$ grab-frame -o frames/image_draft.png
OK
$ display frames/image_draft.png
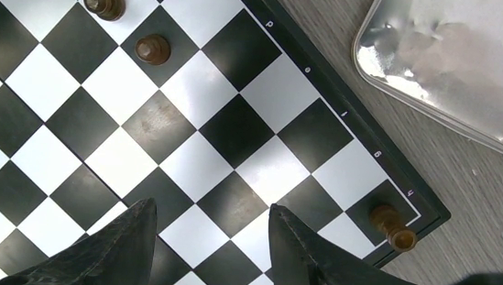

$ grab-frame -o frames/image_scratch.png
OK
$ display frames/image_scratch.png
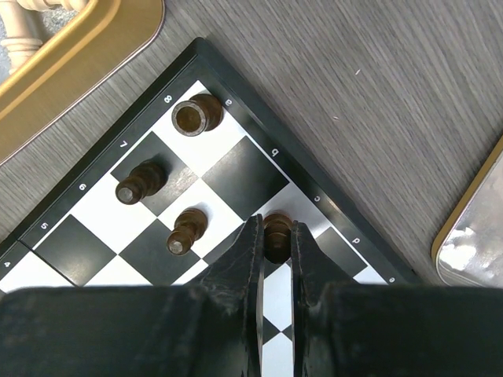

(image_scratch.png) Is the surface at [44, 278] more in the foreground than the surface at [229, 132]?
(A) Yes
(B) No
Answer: B
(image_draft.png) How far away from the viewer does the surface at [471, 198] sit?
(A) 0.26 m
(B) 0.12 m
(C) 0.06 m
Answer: A
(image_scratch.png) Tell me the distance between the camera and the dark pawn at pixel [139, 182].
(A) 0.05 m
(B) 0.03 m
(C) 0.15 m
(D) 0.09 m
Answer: C
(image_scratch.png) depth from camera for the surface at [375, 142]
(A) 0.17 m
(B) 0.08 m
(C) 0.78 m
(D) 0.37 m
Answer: A
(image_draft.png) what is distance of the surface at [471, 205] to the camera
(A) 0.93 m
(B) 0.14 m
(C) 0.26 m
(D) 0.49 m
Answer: C
